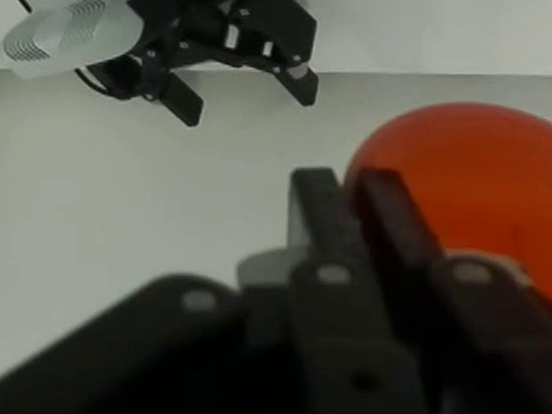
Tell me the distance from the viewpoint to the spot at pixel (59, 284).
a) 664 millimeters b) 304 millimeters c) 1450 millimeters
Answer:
a) 664 millimeters
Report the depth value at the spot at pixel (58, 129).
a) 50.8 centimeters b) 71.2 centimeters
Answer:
b) 71.2 centimeters
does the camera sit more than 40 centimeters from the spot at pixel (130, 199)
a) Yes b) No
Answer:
a) Yes
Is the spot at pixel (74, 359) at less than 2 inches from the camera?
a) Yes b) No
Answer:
b) No
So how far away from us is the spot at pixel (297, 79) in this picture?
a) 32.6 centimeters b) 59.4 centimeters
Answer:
b) 59.4 centimeters
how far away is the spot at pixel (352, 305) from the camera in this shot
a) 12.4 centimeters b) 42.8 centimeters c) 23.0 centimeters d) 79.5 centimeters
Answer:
a) 12.4 centimeters
